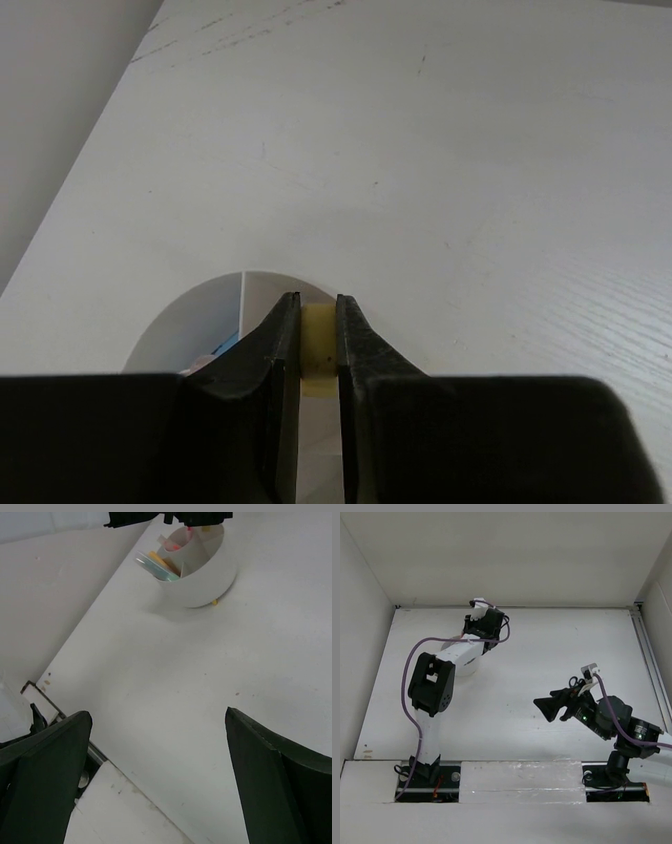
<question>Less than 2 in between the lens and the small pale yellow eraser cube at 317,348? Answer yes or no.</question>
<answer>no</answer>
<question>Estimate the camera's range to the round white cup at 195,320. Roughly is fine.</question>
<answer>8 in</answer>
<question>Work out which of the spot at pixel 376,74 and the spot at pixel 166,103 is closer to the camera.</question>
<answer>the spot at pixel 376,74</answer>
